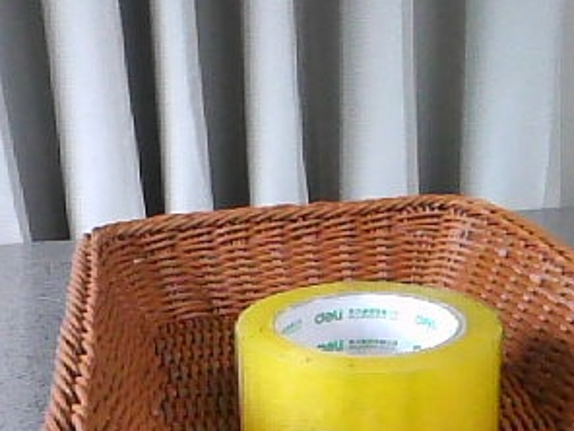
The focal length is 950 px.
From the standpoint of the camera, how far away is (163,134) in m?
0.796

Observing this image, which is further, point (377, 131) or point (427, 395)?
point (377, 131)

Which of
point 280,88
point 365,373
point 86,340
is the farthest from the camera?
point 280,88

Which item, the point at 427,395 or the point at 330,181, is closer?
the point at 427,395

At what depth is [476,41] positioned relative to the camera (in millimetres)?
787

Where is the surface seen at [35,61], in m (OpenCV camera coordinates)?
(-0.204, -0.125, 0.788)

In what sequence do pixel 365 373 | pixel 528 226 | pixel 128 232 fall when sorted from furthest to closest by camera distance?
pixel 128 232, pixel 528 226, pixel 365 373

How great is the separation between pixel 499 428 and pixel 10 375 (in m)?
0.262

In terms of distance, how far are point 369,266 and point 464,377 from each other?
0.710 ft

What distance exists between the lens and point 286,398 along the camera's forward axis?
36.3 centimetres

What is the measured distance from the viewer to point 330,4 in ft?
2.561

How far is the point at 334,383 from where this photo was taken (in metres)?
0.350

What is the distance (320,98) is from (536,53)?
17.9cm

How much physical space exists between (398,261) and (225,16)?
0.308 metres

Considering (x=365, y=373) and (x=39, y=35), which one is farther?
(x=39, y=35)

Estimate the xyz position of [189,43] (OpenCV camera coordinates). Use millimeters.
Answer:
(-77, -135, 763)

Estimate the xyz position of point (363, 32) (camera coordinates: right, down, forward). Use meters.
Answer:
(0.062, -0.147, 0.775)

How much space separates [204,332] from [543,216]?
38.2cm

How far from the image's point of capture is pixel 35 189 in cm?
79.9

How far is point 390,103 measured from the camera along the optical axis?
787 millimetres

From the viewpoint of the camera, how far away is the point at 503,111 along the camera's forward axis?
79.6cm

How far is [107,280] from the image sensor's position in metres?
0.497

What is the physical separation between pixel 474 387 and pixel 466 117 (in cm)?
48.1
